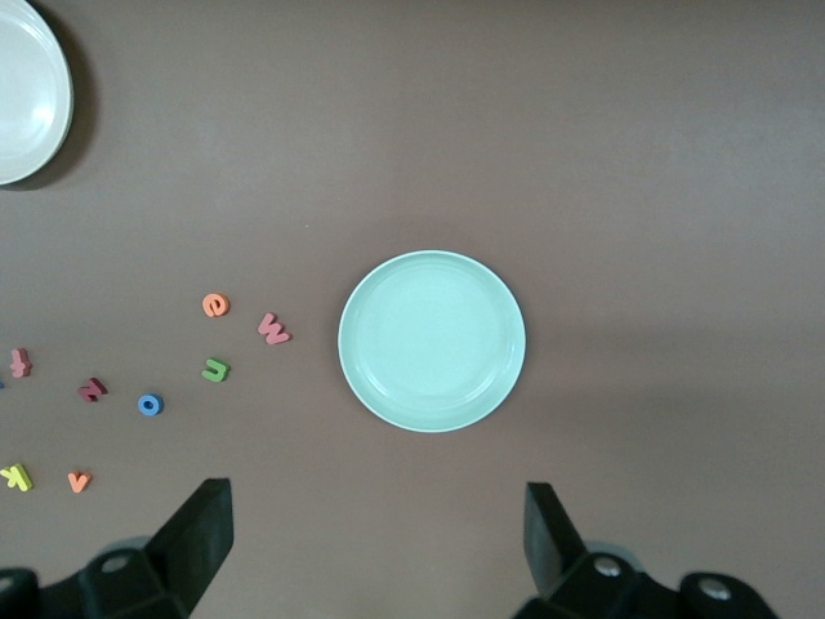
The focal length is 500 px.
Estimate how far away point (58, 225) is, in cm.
54.9
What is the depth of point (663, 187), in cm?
51.8
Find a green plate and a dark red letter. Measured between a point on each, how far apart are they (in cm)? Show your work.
Green plate: pixel (432, 341), depth ~ 54.9 cm
Dark red letter: pixel (90, 388), depth ~ 57.5 cm
Gap in the image plane ~ 40.0 cm
Depth gap = 57.5 - 54.9 = 2.6 cm
Distance = sqrt(gap in the image plane**2 + depth gap**2) = sqrt(40.0**2 + 2.6**2) = 40.1 cm
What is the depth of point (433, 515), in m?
0.592
